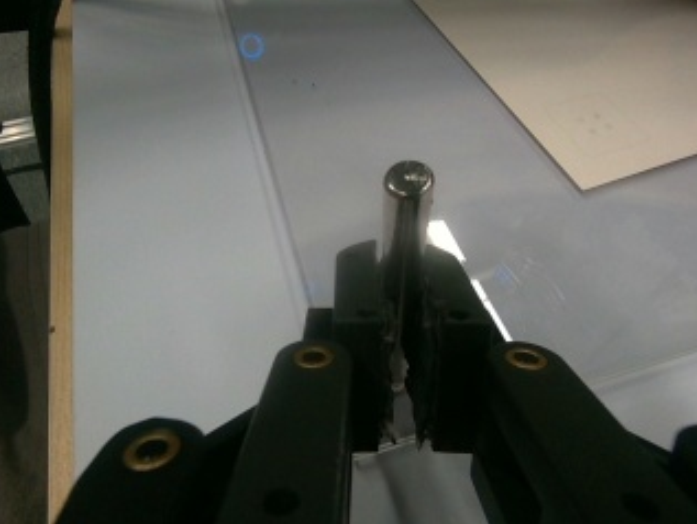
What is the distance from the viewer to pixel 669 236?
0.490 feet

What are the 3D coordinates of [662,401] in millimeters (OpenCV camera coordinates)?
(79, 35, 120)

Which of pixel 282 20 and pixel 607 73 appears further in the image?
pixel 282 20

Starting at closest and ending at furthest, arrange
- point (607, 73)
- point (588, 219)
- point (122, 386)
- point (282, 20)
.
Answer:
point (122, 386) → point (588, 219) → point (607, 73) → point (282, 20)

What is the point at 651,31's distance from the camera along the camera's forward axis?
0.214 meters

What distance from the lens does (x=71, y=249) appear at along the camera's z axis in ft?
0.497

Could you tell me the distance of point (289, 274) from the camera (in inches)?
5.66

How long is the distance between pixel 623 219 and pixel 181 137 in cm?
15.7

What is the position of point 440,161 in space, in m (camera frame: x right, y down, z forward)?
(0.033, -0.036, 0.171)

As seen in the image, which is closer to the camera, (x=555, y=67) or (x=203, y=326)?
(x=203, y=326)

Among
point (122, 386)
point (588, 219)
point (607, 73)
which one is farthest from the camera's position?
point (607, 73)

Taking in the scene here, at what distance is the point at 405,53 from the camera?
209mm

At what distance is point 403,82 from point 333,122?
0.037 metres

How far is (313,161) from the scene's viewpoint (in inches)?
6.76

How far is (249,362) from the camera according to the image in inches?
5.02

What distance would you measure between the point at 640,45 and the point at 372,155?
136 mm

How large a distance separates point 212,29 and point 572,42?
0.163m

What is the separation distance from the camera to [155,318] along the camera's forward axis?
0.444ft

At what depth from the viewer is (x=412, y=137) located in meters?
0.178

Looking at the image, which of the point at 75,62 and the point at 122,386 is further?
the point at 75,62

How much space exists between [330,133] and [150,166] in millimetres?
66

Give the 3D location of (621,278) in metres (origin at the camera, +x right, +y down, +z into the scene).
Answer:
(0.081, 0.005, 0.141)
